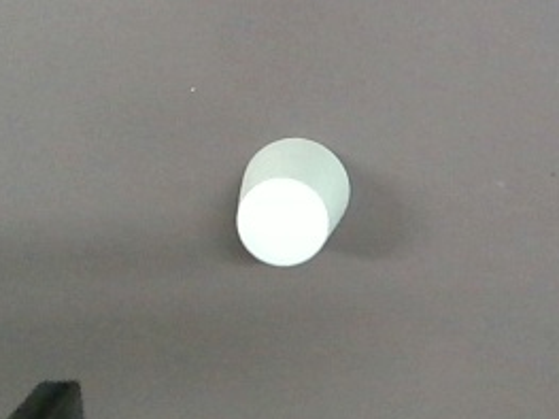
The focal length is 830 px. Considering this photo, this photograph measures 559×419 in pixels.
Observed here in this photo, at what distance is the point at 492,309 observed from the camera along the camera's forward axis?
1.968 ft

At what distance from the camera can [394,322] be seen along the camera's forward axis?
2.005 ft

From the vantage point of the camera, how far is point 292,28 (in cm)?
56.1

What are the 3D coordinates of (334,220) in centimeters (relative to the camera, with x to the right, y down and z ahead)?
(3.6, 0.6, 53.4)

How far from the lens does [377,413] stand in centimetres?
63.2

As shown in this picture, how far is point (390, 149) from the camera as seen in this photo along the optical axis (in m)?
0.58

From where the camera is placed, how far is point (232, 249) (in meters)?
0.61

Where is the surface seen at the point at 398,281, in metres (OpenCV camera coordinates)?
(0.087, 0.052, 0.602)

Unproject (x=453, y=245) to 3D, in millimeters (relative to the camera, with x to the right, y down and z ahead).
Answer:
(126, 26, 590)

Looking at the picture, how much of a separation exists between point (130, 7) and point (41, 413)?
0.46 metres

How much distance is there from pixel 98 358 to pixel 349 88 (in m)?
0.28

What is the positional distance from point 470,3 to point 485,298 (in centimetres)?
21.4

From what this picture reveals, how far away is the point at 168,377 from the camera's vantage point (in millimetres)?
643

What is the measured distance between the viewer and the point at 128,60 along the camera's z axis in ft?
1.90

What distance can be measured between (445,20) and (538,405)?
29.5cm

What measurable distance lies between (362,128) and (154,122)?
0.483ft

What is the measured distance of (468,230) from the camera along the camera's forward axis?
1.922 feet

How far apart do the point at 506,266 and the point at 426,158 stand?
10.0 cm
